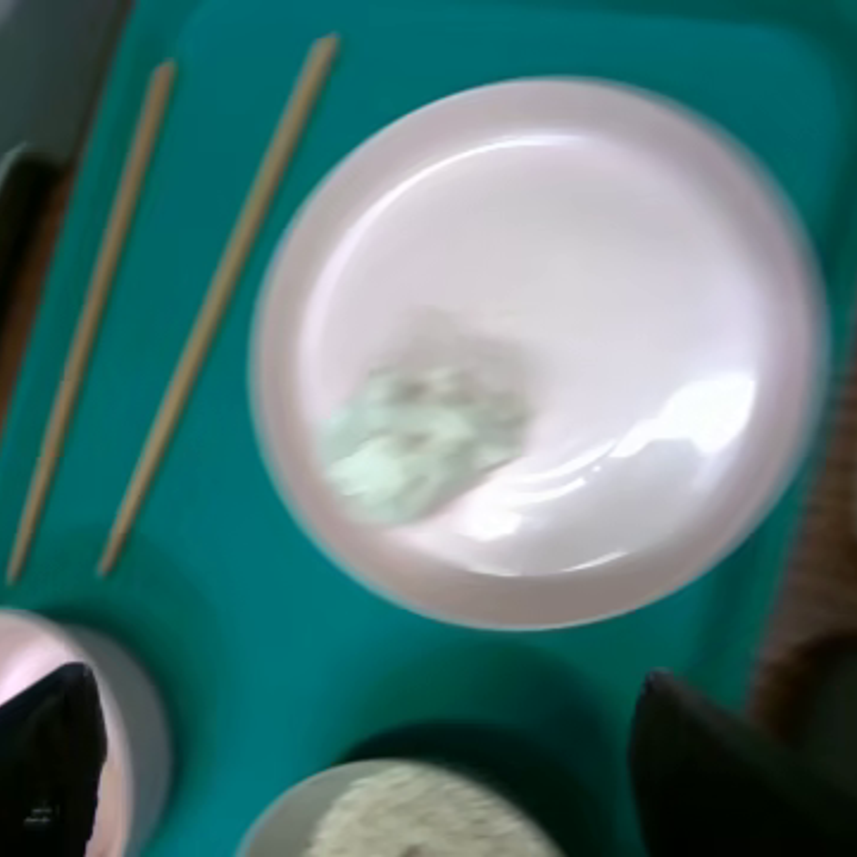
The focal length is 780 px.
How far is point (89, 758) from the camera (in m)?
0.092
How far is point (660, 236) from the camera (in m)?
0.262
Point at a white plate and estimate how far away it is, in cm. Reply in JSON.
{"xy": [551, 213], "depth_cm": 27.5}
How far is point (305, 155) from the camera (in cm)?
31.9
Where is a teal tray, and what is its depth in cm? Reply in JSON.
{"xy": [298, 667], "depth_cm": 29.6}
